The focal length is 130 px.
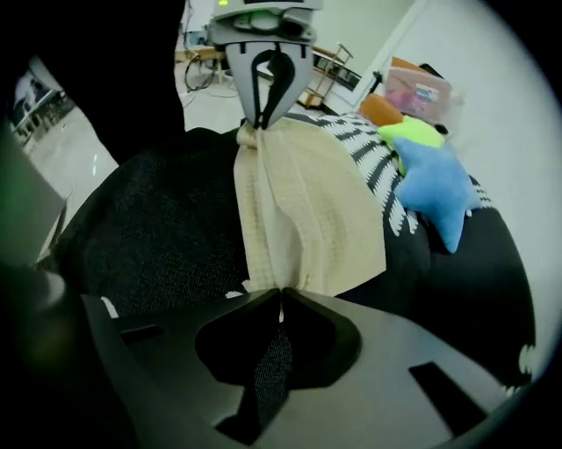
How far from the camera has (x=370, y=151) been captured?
13.09 inches

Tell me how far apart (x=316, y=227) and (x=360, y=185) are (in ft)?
0.379

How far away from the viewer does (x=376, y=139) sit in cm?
43.2

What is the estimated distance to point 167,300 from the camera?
0.085 metres

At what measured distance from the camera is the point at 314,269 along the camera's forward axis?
0.127 m

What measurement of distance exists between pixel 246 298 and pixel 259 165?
0.134m

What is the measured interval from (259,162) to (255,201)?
47 millimetres

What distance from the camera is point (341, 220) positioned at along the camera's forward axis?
0.499ft

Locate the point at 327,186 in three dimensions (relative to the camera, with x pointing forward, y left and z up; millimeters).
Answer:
(162, -58, 48)

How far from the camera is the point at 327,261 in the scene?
0.137 metres

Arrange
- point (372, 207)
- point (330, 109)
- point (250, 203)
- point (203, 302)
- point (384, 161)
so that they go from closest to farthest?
point (203, 302)
point (250, 203)
point (372, 207)
point (384, 161)
point (330, 109)

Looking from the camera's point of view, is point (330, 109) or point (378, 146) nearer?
point (378, 146)

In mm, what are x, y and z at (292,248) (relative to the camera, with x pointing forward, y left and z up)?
(127, -10, -24)

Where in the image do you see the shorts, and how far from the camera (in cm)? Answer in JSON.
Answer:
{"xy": [302, 210], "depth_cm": 13.9}

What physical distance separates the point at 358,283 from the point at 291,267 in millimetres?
100

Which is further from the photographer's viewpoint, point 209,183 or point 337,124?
point 337,124

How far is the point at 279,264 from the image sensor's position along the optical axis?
0.124 m

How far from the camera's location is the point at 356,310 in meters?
0.060
